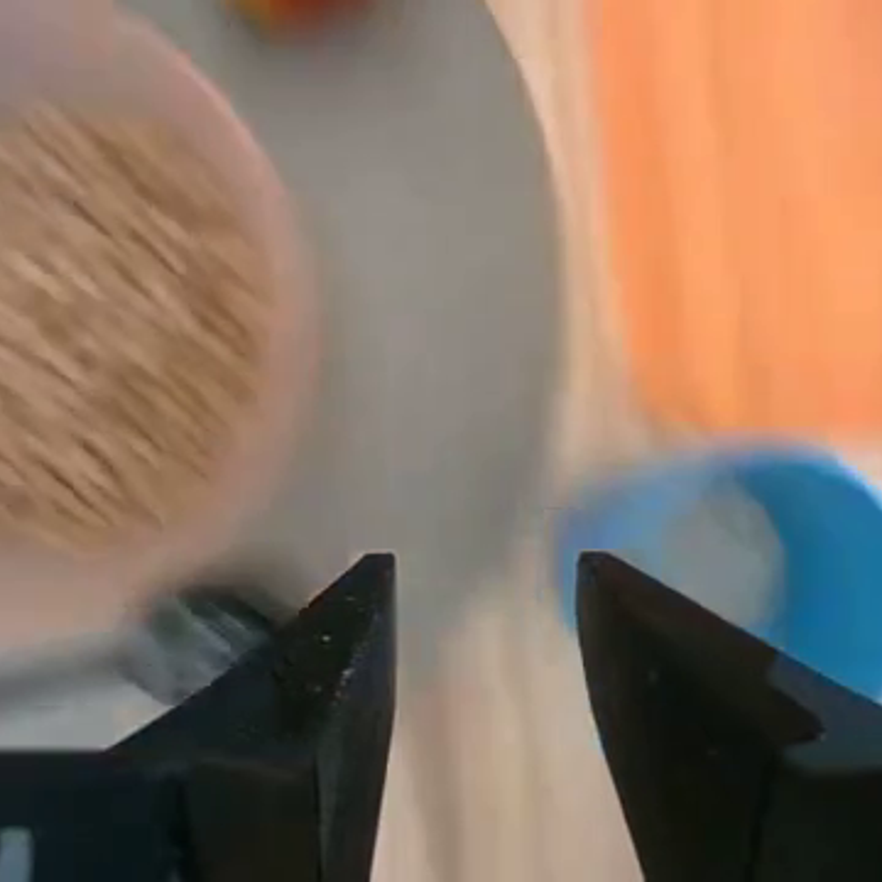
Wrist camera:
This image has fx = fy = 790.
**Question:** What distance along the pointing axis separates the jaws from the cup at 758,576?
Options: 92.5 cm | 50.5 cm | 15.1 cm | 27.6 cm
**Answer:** 15.1 cm

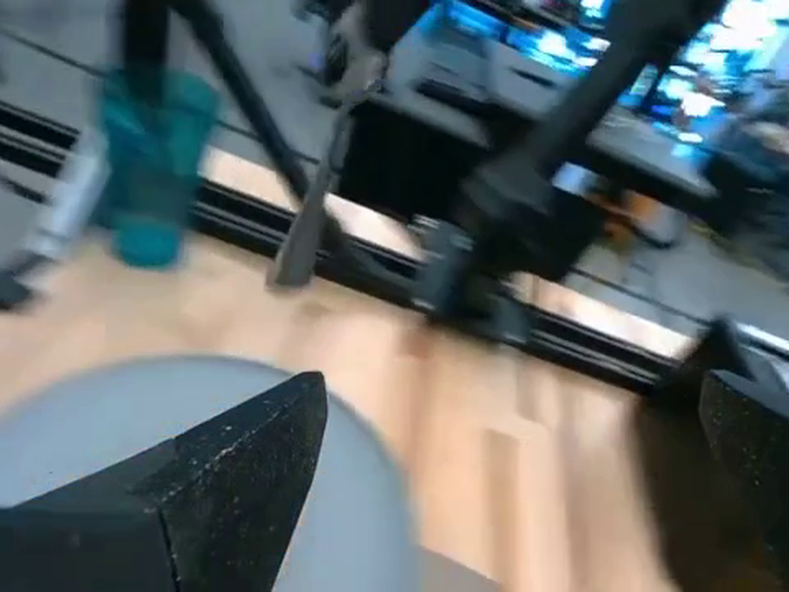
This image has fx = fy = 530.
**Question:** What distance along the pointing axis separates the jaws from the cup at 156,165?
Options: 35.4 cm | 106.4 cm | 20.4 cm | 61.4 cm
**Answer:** 35.4 cm

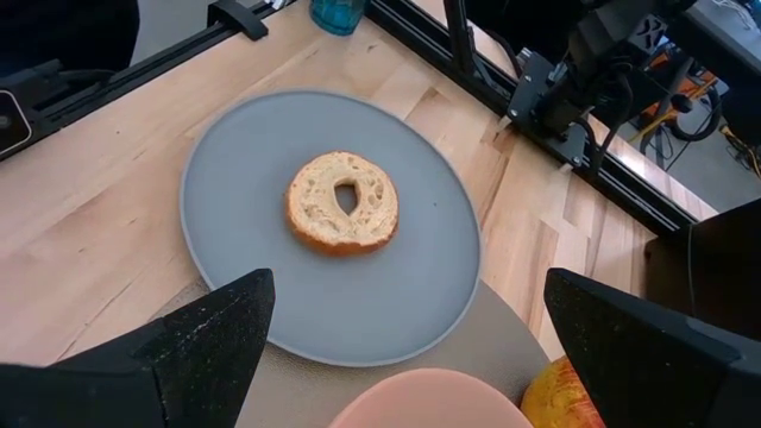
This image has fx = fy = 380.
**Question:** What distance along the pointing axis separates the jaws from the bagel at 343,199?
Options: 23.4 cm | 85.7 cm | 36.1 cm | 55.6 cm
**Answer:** 23.4 cm

